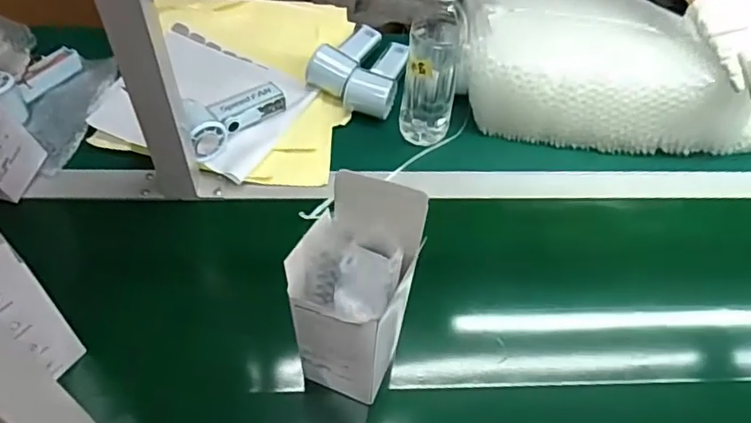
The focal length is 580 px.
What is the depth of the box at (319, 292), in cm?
48.0
